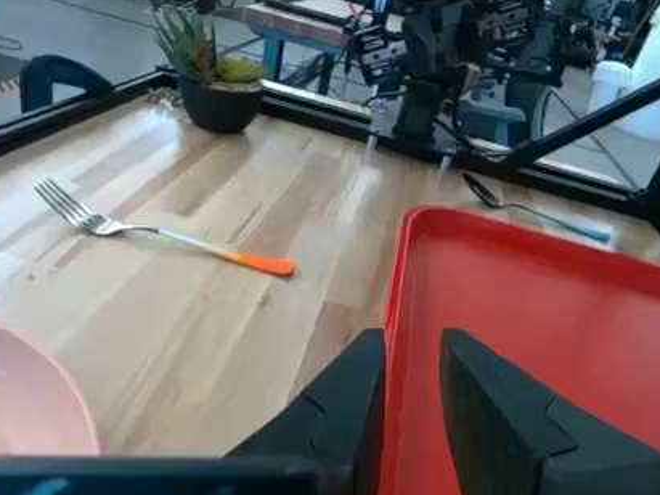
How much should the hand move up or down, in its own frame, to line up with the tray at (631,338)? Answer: down: 0.16m
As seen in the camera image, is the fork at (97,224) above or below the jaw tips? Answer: above
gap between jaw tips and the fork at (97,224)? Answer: about 0.38m
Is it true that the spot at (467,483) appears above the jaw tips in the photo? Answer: no
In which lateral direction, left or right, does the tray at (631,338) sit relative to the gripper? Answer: right
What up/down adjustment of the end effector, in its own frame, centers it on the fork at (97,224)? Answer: down: 0.06m
